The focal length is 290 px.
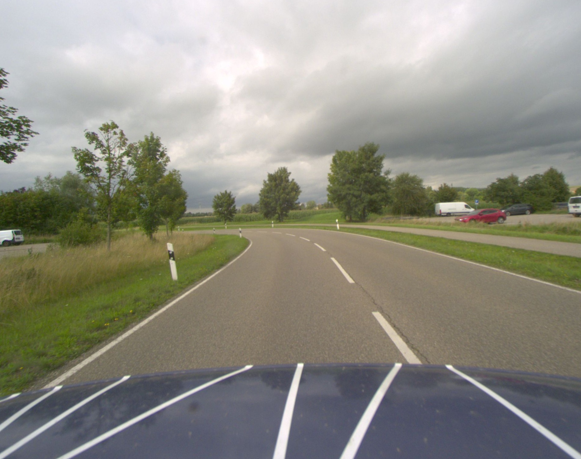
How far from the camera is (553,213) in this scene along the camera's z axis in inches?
1283

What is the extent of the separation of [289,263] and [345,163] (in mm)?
33839

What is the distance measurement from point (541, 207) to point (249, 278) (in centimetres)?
4186

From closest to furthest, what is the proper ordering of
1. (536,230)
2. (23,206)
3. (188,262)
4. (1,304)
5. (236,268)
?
(1,304) < (236,268) < (188,262) < (536,230) < (23,206)

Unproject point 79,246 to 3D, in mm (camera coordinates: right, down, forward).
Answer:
(-13425, 1053, 19180)

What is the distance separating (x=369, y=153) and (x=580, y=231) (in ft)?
92.7

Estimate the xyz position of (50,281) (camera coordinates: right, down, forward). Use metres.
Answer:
(-5.88, 1.27, 7.44)

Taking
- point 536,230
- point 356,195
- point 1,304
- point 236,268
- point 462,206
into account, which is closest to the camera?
point 1,304

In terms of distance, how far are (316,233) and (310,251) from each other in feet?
39.1

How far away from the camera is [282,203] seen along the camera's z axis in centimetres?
5614

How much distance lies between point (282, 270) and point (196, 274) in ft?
8.71

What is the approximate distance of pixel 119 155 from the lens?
14121 mm

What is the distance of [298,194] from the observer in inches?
2240

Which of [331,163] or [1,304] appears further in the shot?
[331,163]

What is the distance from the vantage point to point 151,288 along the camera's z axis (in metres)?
7.88

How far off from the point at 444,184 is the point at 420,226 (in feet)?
124

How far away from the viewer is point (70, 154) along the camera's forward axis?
522 inches

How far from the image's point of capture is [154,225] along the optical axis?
790 inches

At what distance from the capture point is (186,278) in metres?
8.65

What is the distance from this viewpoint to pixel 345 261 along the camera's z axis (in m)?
9.95

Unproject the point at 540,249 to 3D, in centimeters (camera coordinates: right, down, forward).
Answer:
(993, 79, 1108)

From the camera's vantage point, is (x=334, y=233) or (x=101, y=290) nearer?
(x=101, y=290)
